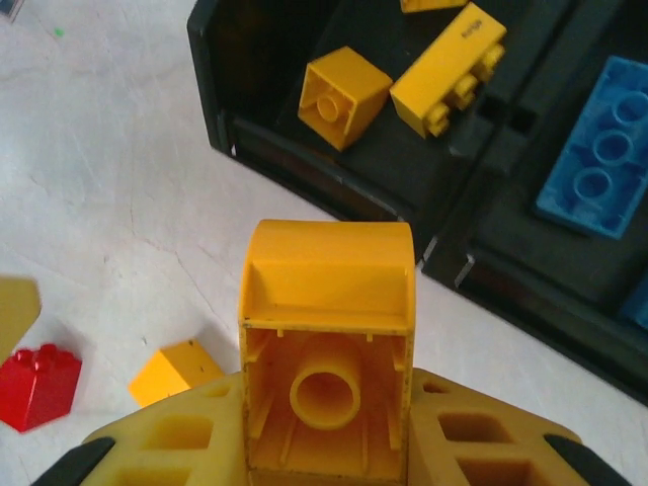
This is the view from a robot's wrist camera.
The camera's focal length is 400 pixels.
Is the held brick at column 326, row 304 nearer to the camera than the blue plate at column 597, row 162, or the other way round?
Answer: The held brick.
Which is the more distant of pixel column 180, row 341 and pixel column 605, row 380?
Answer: Pixel column 180, row 341.
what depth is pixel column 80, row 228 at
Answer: 0.269 m.
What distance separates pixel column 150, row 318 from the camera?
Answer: 0.249 m.
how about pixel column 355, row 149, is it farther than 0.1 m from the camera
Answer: Yes.
